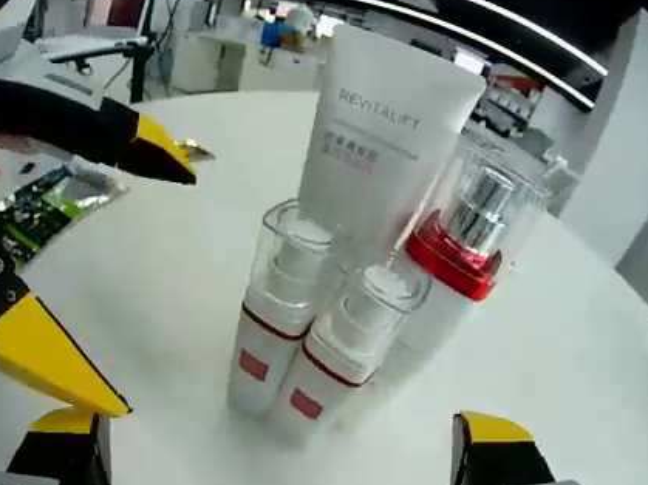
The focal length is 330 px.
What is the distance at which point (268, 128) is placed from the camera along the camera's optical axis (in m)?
0.56

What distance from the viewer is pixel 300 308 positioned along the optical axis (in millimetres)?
113

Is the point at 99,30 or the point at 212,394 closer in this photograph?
the point at 212,394

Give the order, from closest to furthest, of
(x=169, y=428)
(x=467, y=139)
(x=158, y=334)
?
(x=467, y=139) → (x=169, y=428) → (x=158, y=334)

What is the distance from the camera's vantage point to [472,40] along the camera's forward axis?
12.946 ft

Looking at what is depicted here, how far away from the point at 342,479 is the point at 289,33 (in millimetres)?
3105

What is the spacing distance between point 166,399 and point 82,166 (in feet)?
1.02

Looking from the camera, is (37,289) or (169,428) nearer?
(169,428)

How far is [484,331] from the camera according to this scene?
292 mm

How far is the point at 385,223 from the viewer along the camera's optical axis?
0.13 meters

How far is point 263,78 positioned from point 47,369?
301.3 cm

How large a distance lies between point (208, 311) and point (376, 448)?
146 millimetres

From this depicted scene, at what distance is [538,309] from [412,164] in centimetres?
37.8

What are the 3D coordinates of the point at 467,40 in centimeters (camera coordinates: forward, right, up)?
(397.1, 228.7, 308.0)

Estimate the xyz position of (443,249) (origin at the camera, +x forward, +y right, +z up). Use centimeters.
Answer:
(11.1, 4.3, -0.2)

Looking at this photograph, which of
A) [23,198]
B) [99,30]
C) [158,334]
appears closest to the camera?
[158,334]

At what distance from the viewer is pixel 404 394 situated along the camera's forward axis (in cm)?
20.8

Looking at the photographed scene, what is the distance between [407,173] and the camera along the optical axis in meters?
0.12

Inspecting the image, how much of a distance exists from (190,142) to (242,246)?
23.7 centimetres

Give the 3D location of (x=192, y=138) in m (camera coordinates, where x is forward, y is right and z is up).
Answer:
(0.445, -0.192, 0.160)

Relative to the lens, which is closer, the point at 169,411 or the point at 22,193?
the point at 169,411

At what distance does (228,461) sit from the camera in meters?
0.14

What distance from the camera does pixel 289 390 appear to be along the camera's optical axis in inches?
5.06
